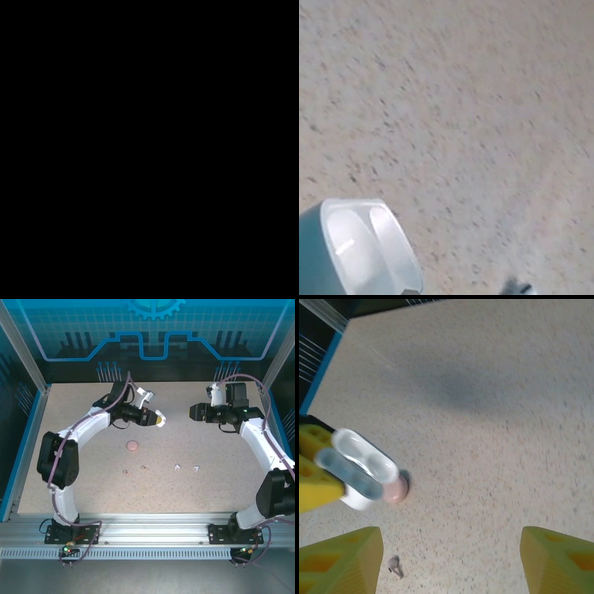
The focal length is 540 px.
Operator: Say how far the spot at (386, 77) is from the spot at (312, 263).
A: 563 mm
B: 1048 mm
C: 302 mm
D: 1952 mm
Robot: C
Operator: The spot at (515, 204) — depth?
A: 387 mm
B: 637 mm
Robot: A
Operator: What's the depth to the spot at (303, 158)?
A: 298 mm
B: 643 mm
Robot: A
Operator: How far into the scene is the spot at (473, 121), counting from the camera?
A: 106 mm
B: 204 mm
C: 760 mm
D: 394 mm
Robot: D
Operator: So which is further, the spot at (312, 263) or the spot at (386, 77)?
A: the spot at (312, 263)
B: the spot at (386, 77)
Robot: B
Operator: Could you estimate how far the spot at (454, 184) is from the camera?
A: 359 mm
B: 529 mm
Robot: A
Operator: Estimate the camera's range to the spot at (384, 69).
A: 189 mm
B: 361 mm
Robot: B
